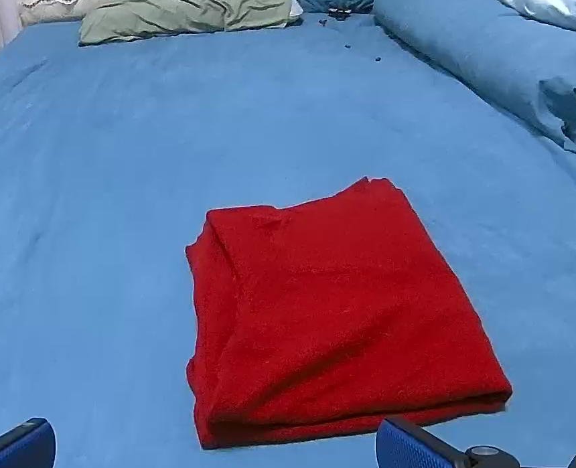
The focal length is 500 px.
[INFO] farther target (pixel (76, 319), pixel (87, 120)): pixel (87, 120)
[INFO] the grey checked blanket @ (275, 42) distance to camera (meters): no grey checked blanket in this image
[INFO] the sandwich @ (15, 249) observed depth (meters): can't see any sandwich
[INFO] real distance pixel (391, 390) to pixel (58, 276) (meters): 0.310
[INFO] distance camera to the green pillow @ (183, 12) (meters): 1.311
